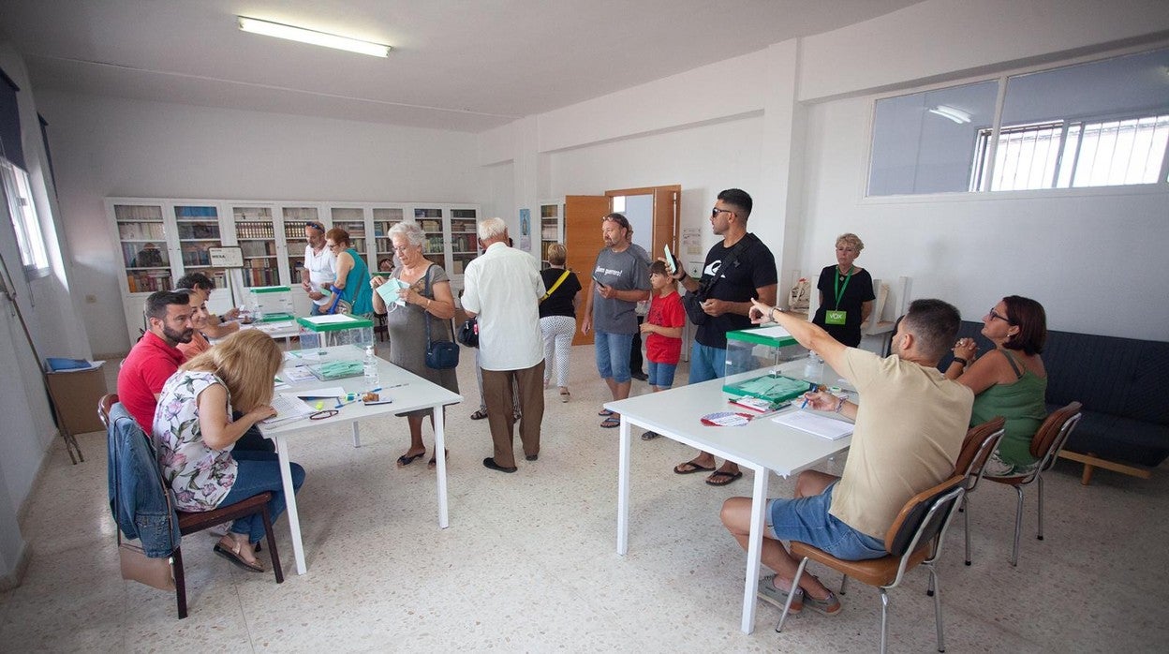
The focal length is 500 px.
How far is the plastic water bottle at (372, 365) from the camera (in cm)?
277.9
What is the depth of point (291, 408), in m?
2.283
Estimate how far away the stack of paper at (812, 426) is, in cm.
213.1
